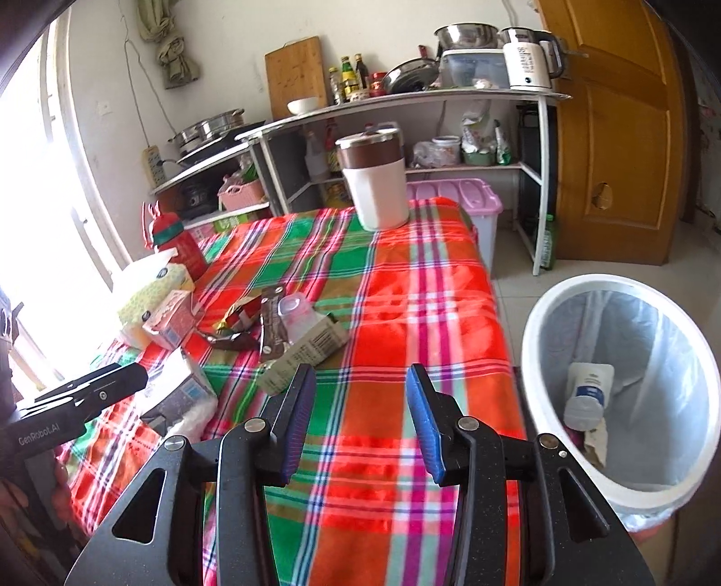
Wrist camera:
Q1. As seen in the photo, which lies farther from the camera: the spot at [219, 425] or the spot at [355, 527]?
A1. the spot at [219, 425]

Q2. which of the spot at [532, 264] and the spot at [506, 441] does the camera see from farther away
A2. the spot at [532, 264]

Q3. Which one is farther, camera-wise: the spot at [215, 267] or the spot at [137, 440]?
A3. the spot at [215, 267]

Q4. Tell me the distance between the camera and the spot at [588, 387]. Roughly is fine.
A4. 20 cm

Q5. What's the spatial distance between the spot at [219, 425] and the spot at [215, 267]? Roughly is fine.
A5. 31 cm

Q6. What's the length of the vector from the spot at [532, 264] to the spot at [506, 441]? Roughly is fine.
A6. 120 cm

